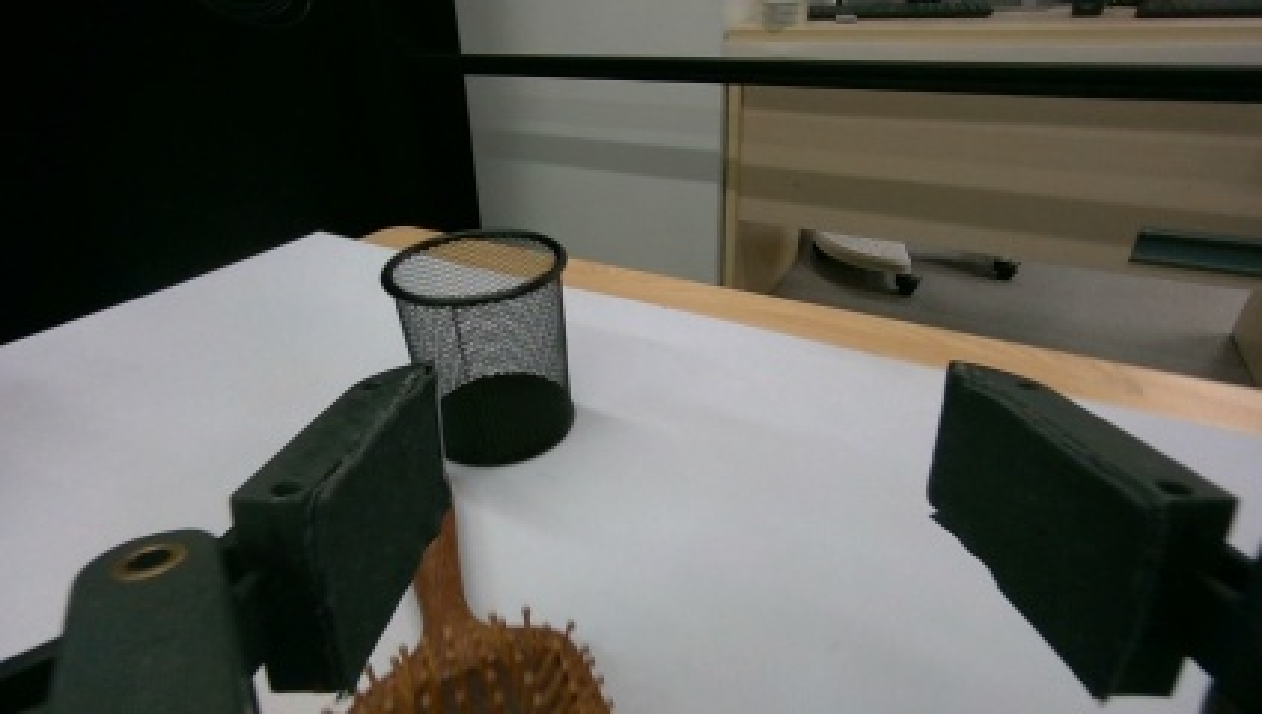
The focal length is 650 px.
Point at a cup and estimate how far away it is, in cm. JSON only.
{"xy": [483, 364], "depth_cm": 30.4}
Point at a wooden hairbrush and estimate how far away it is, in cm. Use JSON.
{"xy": [522, 653], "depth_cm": 21.1}
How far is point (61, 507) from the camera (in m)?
0.316
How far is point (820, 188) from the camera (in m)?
1.436
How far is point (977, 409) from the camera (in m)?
0.090
